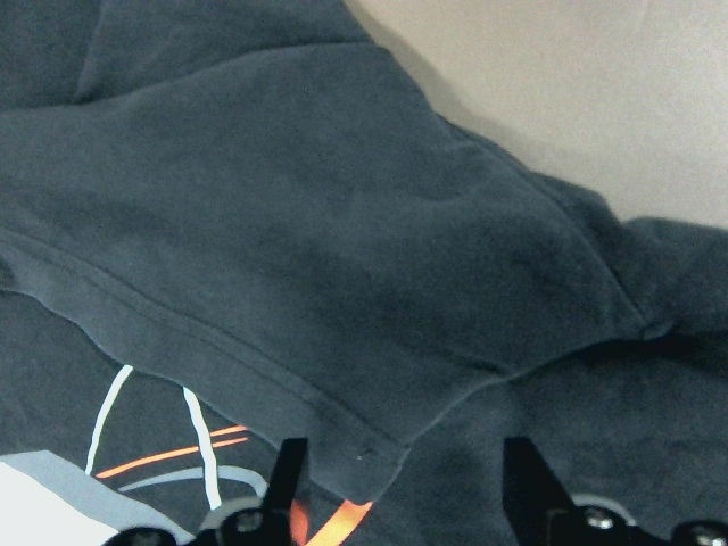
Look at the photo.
Between the spot at pixel <171, 451> and the spot at pixel <412, 358>, the one lying at greater depth is the spot at pixel <171, 451>.
A string stretched from the spot at pixel <389, 141> to the spot at pixel <457, 220> would measure 0.035 meters.
The camera sees the spot at pixel <389, 141> at a depth of 0.174 meters.
